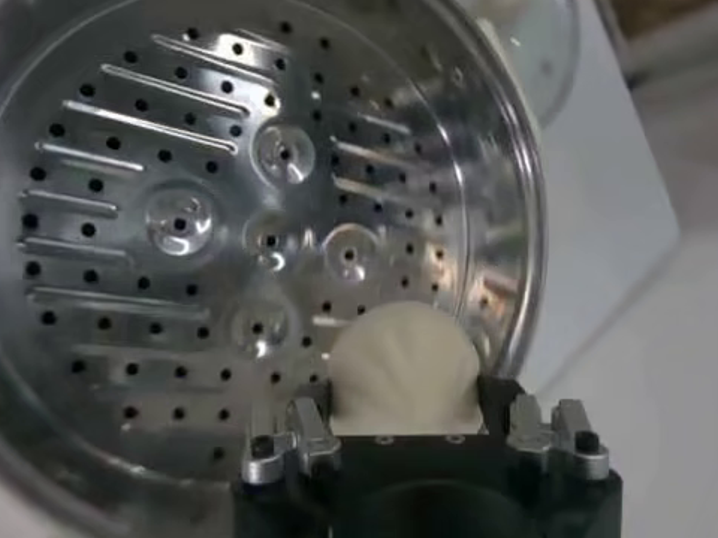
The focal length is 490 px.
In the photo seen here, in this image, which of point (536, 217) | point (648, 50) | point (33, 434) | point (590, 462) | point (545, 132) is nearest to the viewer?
point (590, 462)

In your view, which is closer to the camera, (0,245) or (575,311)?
(0,245)

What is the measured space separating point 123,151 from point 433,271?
199 mm

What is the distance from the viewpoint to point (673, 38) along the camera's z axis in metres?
1.23

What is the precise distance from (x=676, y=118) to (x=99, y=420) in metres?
1.26

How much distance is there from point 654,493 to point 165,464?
406mm

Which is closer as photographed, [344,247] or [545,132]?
[344,247]

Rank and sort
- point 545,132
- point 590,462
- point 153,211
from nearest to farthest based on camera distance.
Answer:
point 590,462 < point 153,211 < point 545,132

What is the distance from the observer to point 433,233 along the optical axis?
1.105ft

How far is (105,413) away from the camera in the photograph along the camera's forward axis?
0.857ft

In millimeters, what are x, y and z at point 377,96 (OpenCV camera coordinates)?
(12, -111, 318)

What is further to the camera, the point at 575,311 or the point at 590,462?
the point at 575,311

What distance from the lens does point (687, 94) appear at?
117.0 cm

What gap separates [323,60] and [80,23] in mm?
128

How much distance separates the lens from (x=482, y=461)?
14.7 centimetres

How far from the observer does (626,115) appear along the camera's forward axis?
63.0cm

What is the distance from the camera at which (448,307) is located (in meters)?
0.34

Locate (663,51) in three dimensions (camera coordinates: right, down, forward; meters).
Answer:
(0.809, -0.578, 1.264)

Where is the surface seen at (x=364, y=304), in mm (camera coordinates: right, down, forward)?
(4, 23, 317)

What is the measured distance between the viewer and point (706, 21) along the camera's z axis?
115.1 centimetres

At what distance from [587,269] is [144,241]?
1.723 ft

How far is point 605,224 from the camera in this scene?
61.6cm

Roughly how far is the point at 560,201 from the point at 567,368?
0.677 feet
